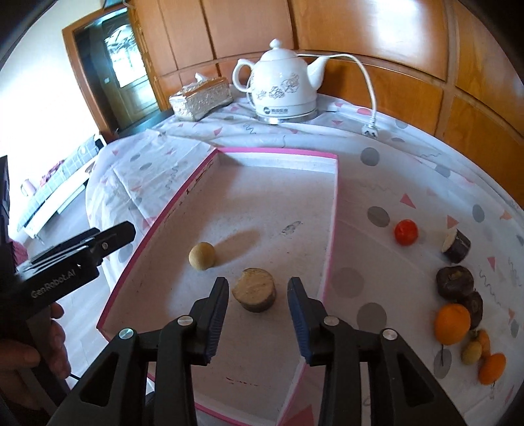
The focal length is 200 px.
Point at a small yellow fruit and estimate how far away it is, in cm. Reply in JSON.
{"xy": [202, 253], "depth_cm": 18.3}
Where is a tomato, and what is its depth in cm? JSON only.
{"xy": [406, 231], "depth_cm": 16.7}
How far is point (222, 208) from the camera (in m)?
0.25
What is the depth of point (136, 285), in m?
0.19
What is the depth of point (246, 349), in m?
0.14
